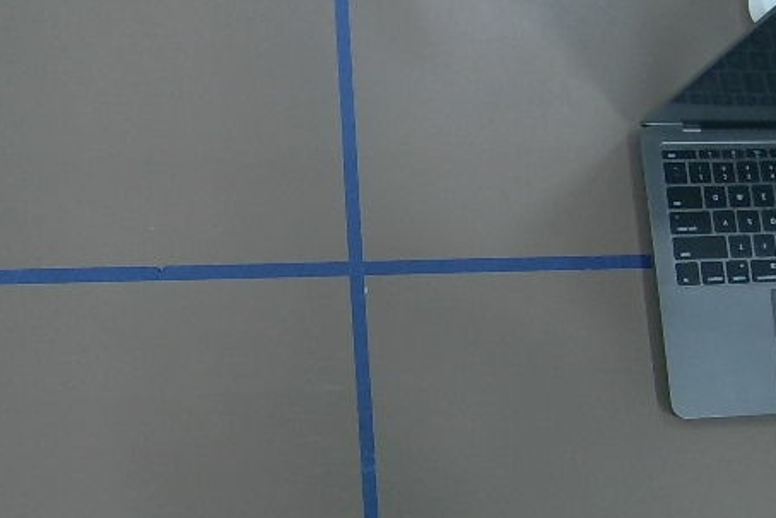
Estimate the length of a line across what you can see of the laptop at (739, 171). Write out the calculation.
Physical size ≈ 25.2 cm
Edges: (739, 41), (739, 414)
Apparent size = 414 - 41 = 373 px
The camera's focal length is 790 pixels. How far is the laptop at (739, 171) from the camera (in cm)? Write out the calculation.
Depth = focal length · physical size / apparent size = 790 · 25.2 / 373 = 53.4 cm
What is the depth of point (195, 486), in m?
0.519
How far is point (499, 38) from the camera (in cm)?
58.1
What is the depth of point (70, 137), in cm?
53.8
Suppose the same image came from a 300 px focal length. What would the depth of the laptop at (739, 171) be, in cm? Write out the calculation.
Depth = focal length · physical size / apparent size = 300 · 25.2 / 373 = 20.3 cm
